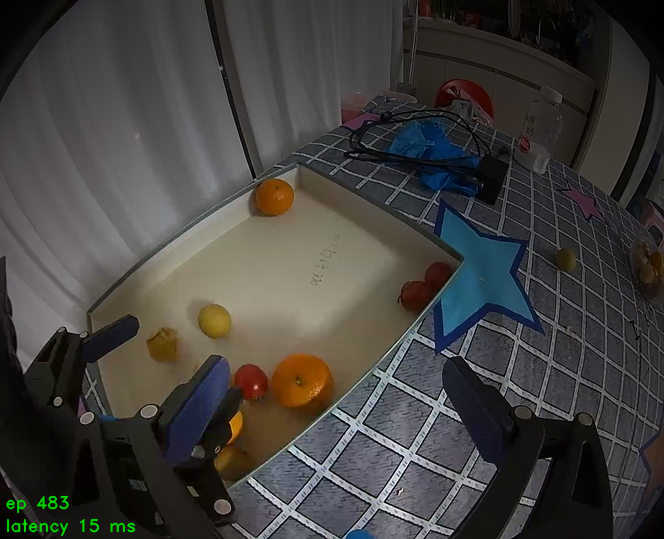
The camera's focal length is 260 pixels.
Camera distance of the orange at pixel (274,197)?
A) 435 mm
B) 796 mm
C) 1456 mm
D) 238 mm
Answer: D
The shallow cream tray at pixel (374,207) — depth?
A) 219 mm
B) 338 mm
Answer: A
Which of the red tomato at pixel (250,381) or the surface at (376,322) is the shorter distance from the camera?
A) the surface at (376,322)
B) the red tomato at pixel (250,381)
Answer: B
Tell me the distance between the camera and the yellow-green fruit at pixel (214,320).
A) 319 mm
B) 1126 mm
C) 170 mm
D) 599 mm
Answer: C
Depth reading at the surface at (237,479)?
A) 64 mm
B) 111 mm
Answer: B
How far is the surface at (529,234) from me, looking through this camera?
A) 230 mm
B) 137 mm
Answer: A
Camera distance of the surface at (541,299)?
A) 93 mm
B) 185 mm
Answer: B
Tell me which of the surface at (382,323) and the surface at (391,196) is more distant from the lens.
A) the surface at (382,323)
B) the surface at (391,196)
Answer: B
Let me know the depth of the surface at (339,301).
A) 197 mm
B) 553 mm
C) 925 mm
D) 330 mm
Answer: A
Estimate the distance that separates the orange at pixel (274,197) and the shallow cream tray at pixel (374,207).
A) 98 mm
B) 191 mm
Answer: A
